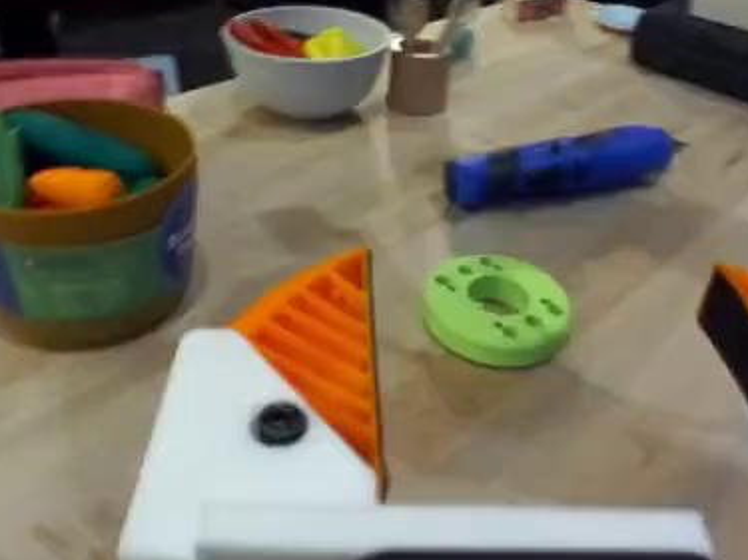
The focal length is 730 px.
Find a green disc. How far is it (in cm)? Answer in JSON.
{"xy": [497, 303], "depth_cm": 45.9}
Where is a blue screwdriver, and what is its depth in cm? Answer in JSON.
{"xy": [607, 160], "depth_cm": 56.9}
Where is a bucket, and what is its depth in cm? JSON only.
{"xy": [76, 270], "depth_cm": 37.0}
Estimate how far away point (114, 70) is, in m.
0.546
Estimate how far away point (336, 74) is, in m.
0.614
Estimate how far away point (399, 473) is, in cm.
35.4
